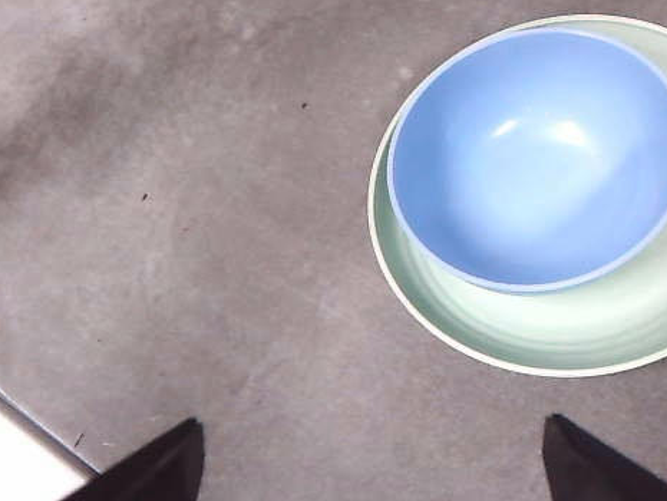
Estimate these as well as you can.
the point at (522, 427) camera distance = 310 millimetres.
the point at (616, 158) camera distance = 341 millimetres.
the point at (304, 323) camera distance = 369 millimetres.
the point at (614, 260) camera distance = 283 millimetres.
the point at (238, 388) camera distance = 366 millimetres.
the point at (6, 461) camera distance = 395 millimetres.
